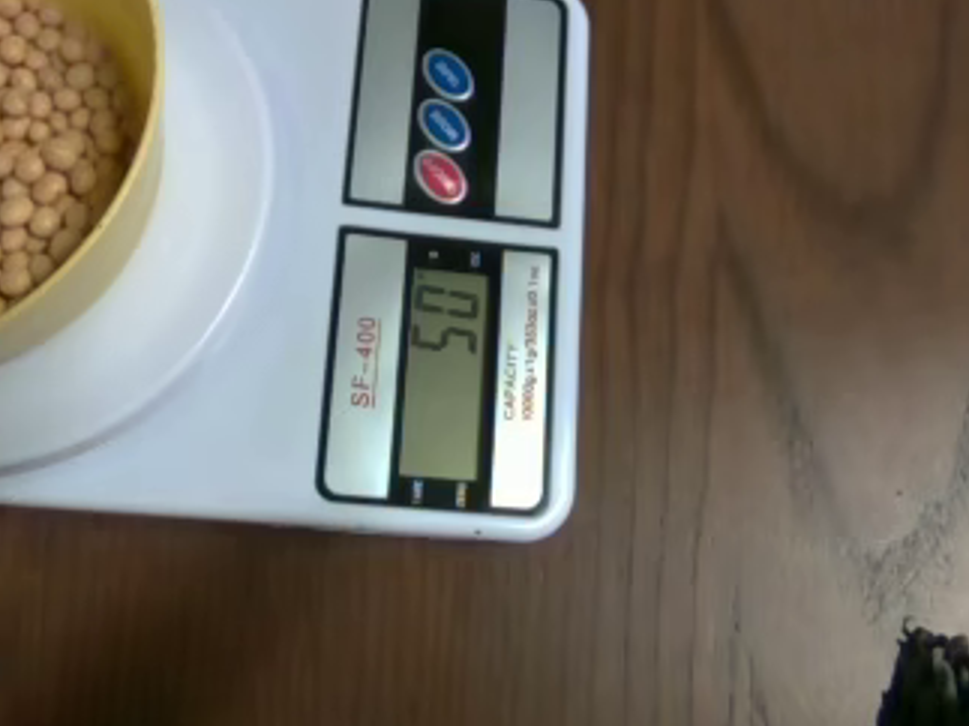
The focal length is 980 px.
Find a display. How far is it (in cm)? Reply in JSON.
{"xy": [445, 292], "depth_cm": 24.4}
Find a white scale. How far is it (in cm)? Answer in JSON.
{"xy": [313, 373], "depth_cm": 23.5}
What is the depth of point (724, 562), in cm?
24.7
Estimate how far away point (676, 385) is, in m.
0.258
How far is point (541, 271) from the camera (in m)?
0.248
